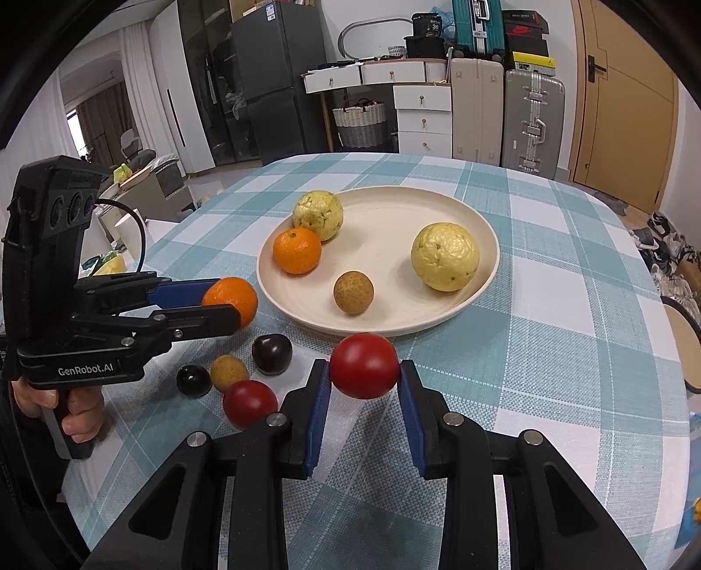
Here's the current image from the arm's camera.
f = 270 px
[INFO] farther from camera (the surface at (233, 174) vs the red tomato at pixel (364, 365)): The surface at (233, 174)
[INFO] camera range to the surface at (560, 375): 14.0 cm
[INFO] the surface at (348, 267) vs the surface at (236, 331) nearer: The surface at (236, 331)
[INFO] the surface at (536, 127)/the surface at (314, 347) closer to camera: The surface at (314, 347)
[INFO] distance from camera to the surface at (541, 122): 100.2 cm
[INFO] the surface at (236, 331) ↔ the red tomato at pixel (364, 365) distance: 9.6 cm
